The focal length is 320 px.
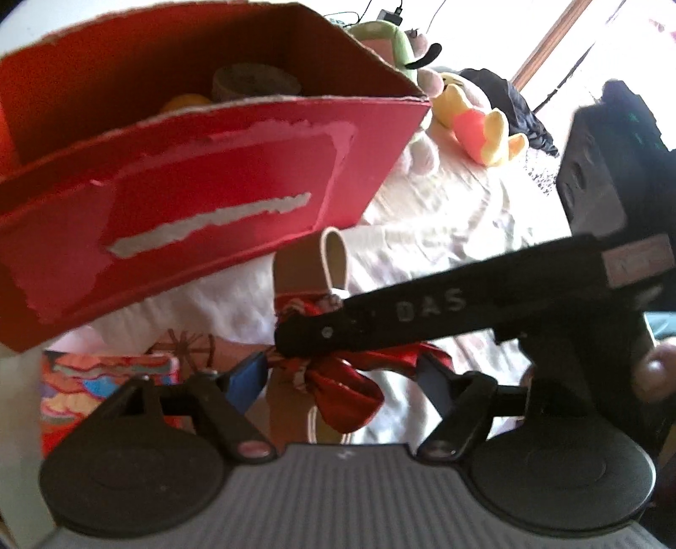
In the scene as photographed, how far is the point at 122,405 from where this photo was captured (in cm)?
6.8

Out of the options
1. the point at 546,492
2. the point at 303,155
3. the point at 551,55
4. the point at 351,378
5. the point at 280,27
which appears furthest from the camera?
the point at 551,55

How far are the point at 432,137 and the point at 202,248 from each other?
0.352 meters

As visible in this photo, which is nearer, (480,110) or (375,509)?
(375,509)

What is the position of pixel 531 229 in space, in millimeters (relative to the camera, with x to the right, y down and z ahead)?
(251, -69, 378)

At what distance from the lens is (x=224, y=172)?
126mm

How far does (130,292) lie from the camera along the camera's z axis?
0.505ft

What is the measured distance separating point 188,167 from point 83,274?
0.079m

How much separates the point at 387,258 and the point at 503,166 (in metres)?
0.322

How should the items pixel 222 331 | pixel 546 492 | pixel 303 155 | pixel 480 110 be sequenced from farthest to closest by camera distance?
pixel 480 110
pixel 222 331
pixel 303 155
pixel 546 492

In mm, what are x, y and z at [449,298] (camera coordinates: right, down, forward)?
(27, 5, 82)

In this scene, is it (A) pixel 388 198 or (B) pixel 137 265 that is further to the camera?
(A) pixel 388 198

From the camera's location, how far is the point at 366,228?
0.264 meters

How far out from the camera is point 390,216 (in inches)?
11.26

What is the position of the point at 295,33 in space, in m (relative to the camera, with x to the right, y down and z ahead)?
(-0.049, -0.231, 0.225)

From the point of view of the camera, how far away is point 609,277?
67 millimetres

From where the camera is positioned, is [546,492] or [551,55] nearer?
[546,492]

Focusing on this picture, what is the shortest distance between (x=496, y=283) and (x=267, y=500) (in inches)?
2.85

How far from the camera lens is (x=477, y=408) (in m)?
0.075

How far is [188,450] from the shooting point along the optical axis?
54 mm

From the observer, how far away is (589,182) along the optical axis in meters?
0.099

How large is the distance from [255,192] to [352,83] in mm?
124

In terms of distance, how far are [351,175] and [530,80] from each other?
1.652 metres
